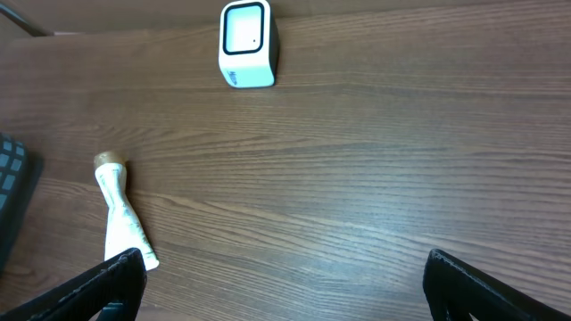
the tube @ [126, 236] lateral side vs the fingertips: Left
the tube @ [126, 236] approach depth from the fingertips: 275 mm
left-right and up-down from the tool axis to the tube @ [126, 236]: Left: 240 mm, down: 218 mm
